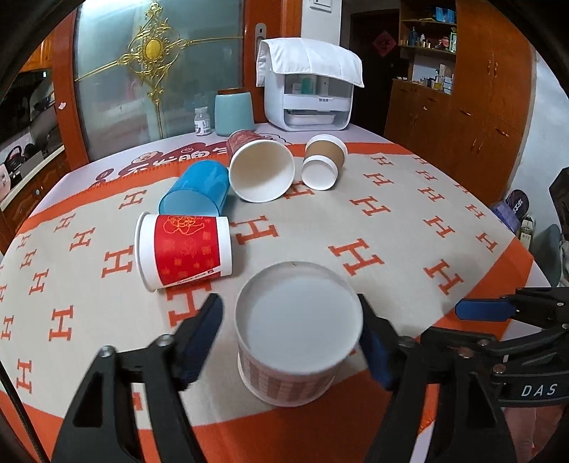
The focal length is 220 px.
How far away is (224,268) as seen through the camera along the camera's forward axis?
17.6cm

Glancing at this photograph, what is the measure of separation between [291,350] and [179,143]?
62.5cm

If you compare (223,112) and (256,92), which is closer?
(223,112)

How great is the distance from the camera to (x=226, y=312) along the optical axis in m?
0.174

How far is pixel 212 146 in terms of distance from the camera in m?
0.483

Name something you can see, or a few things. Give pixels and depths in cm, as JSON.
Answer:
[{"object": "white appliance", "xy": [309, 93], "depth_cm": 52.9}, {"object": "small bottle", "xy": [202, 120], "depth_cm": 53.7}, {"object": "blue cup", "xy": [195, 188], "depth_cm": 20.8}, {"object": "teal jar", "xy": [233, 112], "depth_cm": 49.7}, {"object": "large white-lined red cup", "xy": [261, 169], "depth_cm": 28.0}, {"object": "brown-sleeved cup", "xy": [323, 160], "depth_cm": 28.8}]

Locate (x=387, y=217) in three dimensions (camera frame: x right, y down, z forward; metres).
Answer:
(0.147, -0.034, 0.282)

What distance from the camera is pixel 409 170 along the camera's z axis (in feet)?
1.399

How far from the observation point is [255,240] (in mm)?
239

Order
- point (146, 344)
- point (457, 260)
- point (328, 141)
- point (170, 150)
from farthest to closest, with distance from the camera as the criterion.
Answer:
point (170, 150)
point (328, 141)
point (457, 260)
point (146, 344)

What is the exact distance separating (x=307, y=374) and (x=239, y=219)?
21.7 cm

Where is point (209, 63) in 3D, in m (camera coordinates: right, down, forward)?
(-0.241, -0.583, 0.507)

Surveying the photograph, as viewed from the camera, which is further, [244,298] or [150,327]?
[150,327]

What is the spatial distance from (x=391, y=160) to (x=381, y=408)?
1.667 feet

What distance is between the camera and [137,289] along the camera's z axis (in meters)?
0.181

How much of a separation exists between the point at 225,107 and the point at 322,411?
625 mm

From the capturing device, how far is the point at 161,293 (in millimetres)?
181

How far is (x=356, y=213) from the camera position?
0.284m
